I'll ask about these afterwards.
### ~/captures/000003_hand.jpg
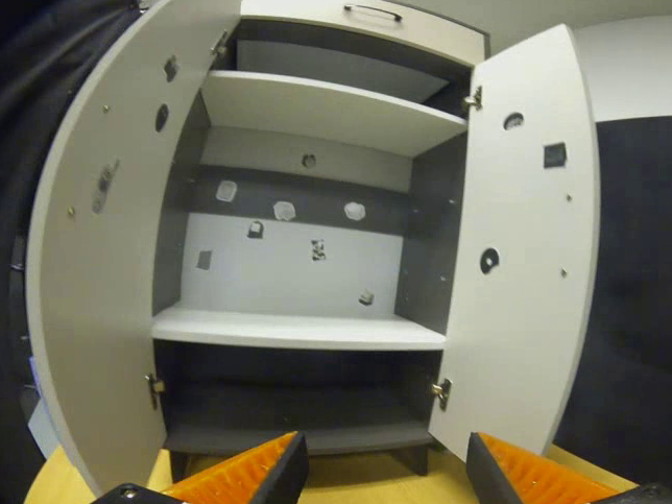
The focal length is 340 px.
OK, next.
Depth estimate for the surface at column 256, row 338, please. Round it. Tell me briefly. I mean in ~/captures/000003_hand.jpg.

About 42 centimeters from the camera.

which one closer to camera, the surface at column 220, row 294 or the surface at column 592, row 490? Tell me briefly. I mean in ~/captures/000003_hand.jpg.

The surface at column 592, row 490.

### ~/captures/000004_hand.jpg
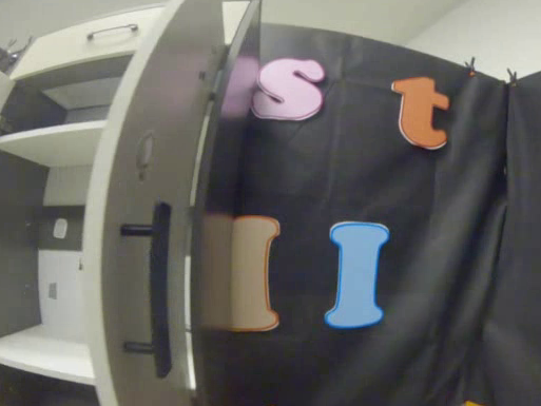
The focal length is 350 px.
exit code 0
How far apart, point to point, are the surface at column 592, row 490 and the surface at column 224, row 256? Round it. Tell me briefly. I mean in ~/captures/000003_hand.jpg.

Around 71 centimeters, point to point.

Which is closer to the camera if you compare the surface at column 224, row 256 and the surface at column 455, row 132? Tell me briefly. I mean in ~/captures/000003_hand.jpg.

The surface at column 455, row 132, it seems.

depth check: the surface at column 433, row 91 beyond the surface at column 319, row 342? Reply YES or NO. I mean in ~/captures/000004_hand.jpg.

YES

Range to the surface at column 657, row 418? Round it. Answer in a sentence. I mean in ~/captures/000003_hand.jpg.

The depth is 63 centimeters.

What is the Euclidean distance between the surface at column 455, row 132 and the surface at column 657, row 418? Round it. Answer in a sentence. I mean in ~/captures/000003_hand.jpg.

It comes to 134 centimeters.

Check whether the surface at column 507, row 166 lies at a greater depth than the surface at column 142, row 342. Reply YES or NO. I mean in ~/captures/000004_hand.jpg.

YES

